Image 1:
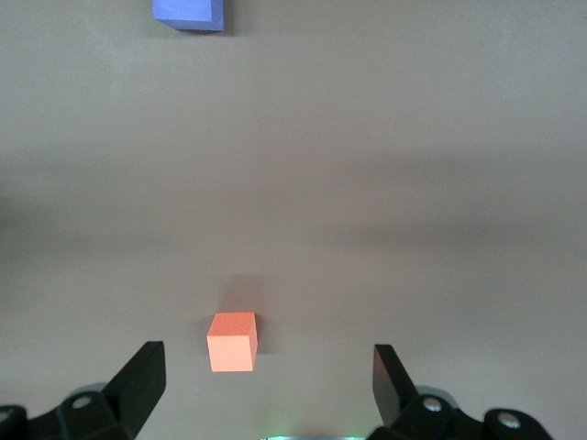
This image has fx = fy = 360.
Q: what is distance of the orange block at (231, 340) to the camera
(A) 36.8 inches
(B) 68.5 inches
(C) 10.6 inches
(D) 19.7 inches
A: D
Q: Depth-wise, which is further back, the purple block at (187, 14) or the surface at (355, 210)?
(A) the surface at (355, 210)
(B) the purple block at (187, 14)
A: A
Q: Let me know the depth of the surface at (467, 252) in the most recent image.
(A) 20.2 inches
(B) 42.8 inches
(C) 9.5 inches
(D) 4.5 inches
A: A
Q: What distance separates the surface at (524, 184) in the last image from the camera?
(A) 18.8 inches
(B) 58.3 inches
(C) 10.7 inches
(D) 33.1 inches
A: A
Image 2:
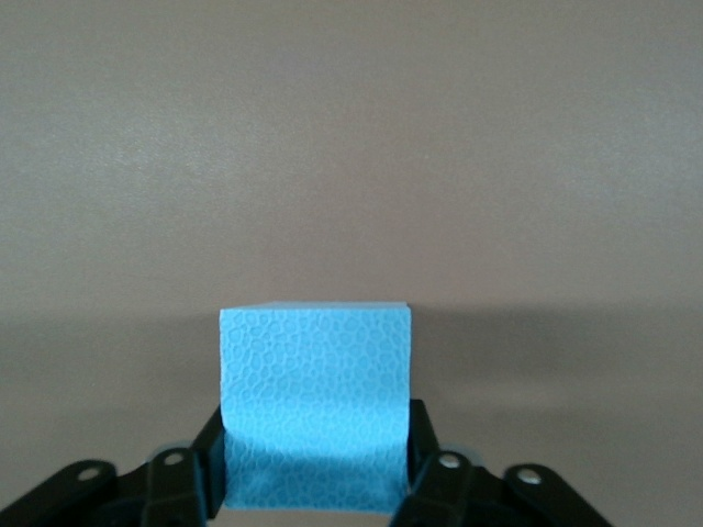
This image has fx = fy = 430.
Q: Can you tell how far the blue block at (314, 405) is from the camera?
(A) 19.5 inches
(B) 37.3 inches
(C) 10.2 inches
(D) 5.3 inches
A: D
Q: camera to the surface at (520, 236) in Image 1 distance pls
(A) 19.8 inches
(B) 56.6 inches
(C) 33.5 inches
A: A
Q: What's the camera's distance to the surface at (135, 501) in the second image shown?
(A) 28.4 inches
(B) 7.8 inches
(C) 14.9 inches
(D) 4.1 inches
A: D
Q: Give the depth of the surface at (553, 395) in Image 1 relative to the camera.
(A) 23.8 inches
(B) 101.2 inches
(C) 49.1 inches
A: A
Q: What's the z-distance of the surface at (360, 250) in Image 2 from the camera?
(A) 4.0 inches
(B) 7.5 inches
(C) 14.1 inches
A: B
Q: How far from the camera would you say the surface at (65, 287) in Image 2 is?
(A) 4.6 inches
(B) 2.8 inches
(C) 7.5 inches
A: C
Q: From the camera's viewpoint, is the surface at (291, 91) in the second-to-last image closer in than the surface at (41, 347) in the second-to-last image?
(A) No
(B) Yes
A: B
